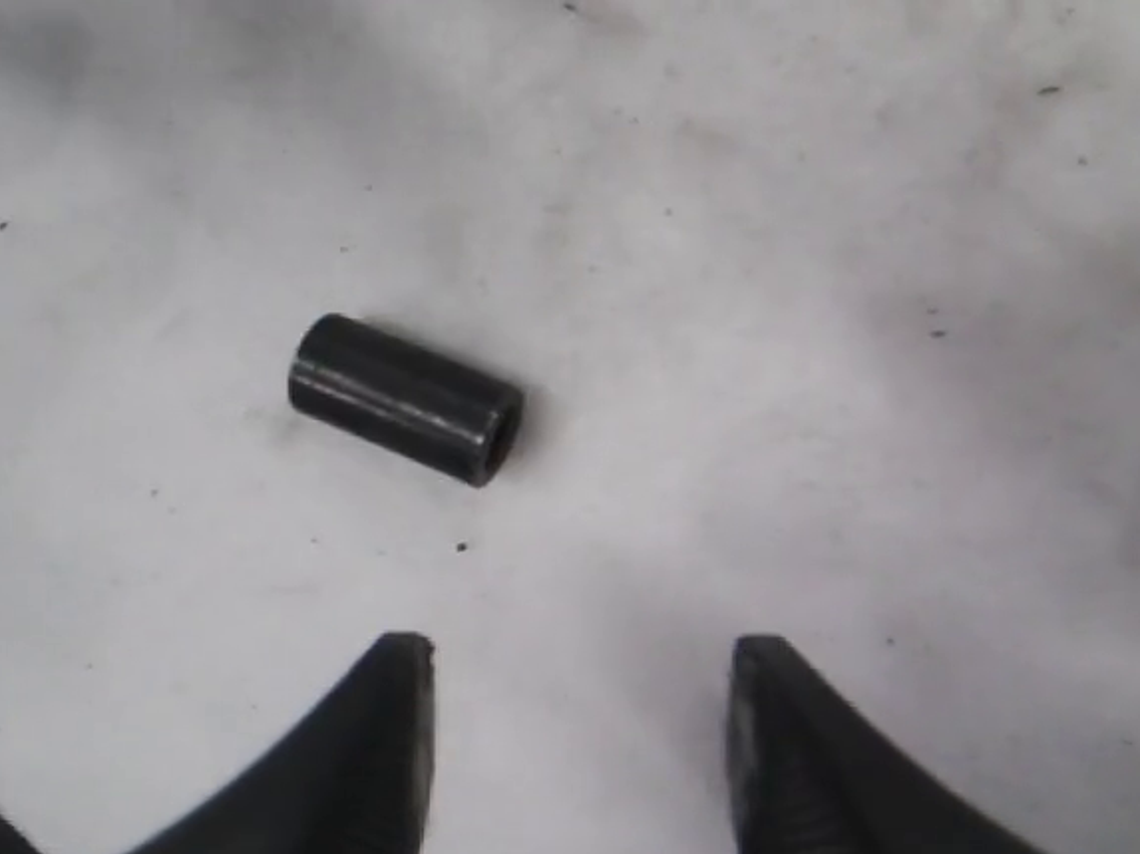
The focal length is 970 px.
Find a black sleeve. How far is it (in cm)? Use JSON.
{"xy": [404, 399], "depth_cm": 15.0}
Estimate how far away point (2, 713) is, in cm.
20.7
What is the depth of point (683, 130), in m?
0.15
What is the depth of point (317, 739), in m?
0.09
